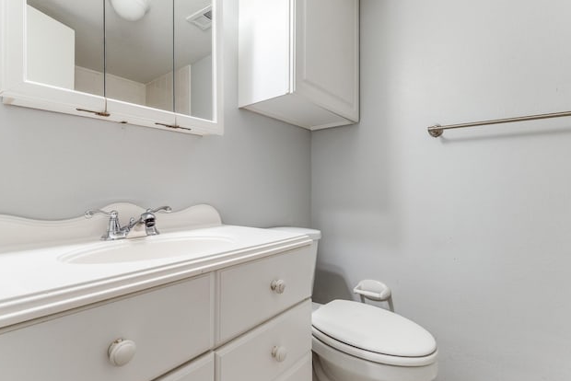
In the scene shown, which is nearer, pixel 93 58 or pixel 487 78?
pixel 93 58

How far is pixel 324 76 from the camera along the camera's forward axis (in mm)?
1226

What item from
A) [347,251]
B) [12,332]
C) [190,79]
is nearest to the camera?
[12,332]

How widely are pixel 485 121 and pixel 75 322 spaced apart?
4.78ft

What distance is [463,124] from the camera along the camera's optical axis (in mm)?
1182

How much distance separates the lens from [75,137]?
0.77 metres

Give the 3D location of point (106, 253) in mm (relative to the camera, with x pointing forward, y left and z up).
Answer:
(707, 467, -164)

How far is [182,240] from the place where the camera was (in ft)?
2.83

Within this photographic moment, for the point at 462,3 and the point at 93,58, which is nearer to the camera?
the point at 93,58

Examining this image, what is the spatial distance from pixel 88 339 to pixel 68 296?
0.25 ft

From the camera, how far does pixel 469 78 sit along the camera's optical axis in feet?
4.01

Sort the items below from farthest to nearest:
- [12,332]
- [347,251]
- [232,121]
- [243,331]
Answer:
[347,251]
[232,121]
[243,331]
[12,332]

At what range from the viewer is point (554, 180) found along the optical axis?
1.05 metres

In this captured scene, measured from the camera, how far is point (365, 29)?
1.48 m

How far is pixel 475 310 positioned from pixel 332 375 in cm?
69

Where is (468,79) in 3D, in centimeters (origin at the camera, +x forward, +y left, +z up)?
(122, -82, 50)

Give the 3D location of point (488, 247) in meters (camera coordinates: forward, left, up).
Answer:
(1.17, -0.87, -0.24)

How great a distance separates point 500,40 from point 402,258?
1.05 metres

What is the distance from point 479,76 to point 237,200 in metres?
1.20

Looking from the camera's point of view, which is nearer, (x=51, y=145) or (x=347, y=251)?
(x=51, y=145)

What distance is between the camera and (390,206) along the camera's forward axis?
55.6 inches

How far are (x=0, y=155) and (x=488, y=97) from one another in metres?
1.69

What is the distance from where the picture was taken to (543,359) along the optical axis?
3.52 feet
